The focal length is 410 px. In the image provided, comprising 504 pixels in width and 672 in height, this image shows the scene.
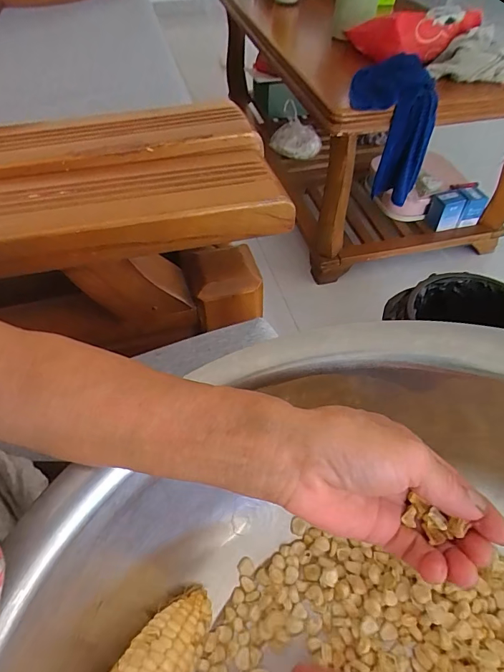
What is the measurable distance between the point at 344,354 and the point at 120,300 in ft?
0.88

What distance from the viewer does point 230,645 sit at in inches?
10.55

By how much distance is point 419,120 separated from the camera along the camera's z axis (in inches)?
29.18

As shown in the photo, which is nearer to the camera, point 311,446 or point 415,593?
point 311,446

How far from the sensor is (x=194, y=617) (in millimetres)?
253

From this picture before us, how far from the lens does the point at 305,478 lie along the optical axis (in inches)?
7.53

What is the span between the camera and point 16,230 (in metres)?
0.37

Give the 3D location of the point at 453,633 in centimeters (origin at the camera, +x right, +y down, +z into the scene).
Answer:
(11.6, 17.1, 23.7)

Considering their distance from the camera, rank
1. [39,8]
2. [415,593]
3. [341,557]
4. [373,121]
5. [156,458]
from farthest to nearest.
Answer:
[39,8] → [373,121] → [341,557] → [415,593] → [156,458]

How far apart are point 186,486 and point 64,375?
11.2cm

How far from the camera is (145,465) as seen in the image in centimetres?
21.3

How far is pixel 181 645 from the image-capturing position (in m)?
0.24

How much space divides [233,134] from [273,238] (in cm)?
66.3

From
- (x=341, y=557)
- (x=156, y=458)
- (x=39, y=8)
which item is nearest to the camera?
(x=156, y=458)

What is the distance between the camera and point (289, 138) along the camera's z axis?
1.24 meters

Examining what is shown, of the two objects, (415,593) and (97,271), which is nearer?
(415,593)

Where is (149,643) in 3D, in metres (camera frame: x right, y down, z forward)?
(-0.059, 0.175, 0.235)

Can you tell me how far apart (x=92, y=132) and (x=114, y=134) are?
0.080 feet

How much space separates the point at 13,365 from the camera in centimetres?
22.8

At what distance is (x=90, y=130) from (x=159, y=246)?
182 millimetres

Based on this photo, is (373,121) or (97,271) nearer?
(97,271)

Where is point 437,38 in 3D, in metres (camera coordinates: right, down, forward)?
(0.345, -0.555, 0.768)

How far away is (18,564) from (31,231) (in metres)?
0.27
